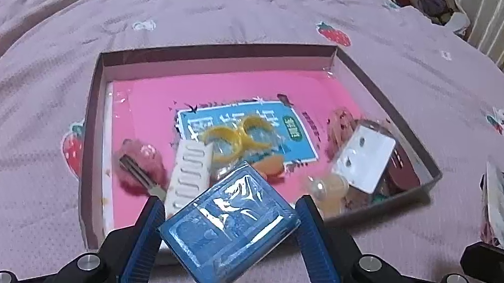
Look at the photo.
[request] For a two-finger grasp, how wide is the small blue box?
[reply] 1.6 inches
[request] Find the distance between the shallow tray and the camera.
[reply] 14.4 inches
[request] between the small blue box and the white hair clip which is further from camera
[reply] The white hair clip
